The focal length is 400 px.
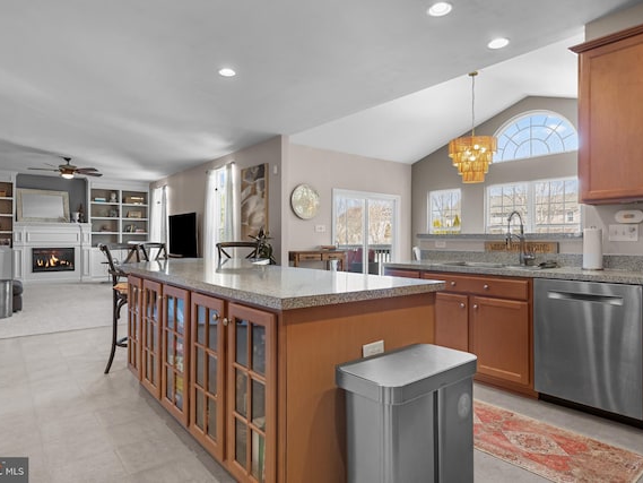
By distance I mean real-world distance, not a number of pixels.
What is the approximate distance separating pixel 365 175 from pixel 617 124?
5.14m

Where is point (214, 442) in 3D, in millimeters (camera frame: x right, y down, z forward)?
(-508, 950, 1885)

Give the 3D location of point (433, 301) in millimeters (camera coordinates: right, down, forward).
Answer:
(531, 285, 1924)

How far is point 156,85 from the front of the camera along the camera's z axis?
4.03 meters

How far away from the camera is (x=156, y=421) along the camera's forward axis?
244 cm

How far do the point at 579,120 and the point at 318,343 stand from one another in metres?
2.61

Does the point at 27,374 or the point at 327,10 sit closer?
the point at 327,10

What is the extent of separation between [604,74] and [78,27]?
3708mm

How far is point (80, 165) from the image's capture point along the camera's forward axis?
839 cm

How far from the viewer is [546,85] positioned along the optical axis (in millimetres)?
6385

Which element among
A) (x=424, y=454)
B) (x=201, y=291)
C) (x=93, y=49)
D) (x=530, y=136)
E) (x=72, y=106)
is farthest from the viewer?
(x=530, y=136)

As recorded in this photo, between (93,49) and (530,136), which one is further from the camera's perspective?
(530,136)

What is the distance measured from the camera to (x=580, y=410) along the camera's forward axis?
2.63m

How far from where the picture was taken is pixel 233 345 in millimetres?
1677

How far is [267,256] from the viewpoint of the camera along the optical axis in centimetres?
590

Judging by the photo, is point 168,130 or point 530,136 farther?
point 530,136

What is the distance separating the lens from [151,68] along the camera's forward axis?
3.63 m

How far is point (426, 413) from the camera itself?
1.39 metres

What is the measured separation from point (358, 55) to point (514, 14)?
119 cm

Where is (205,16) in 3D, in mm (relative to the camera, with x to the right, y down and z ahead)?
(-812, -1567, 2778)

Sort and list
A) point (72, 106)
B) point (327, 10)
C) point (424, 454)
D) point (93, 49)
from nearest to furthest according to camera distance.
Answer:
point (424, 454)
point (327, 10)
point (93, 49)
point (72, 106)

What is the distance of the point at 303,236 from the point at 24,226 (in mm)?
7068

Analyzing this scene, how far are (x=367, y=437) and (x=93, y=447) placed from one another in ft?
5.41
